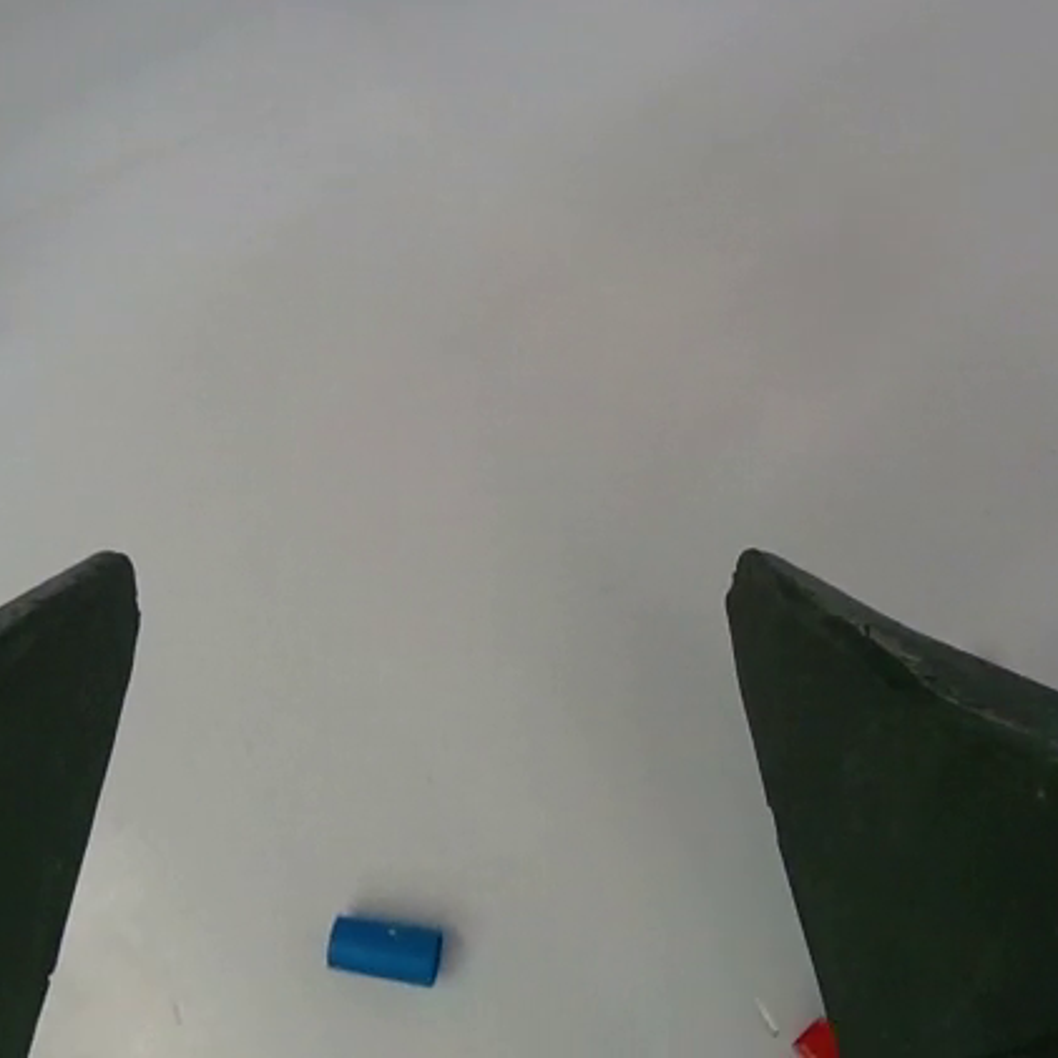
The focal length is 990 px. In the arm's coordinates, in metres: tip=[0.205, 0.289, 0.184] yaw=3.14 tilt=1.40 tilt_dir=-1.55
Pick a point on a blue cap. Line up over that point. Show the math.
Blue cap: at (383, 948)
Spot straight below the gripper: (517, 783)
Offset right in the image ≈ -0.040 m
Offset up in the image ≈ -0.046 m
Image right, in the arm's axes = (cos(yaw), sin(yaw)) = (cos(3.14), sin(3.14)) = (-1.000, 0.002)
Image up, in the arm's axes = (-sin(yaw), cos(yaw)) = (-0.002, -1.000)
Move = offset right × image right + offset up × image up = -0.040 × (-1.000, 0.002) + (-0.046) × (-0.002, -1.000) = (0.040, 0.046) m
New position = tip + move = (0.205, 0.289) + (0.040, 0.046) = (0.245, 0.335) m
Length of the move = √(0.040² + 0.046²) = 0.061 m
Lined up before moving (within 0.02 m)? 0.061 ≥ 0.02, so no
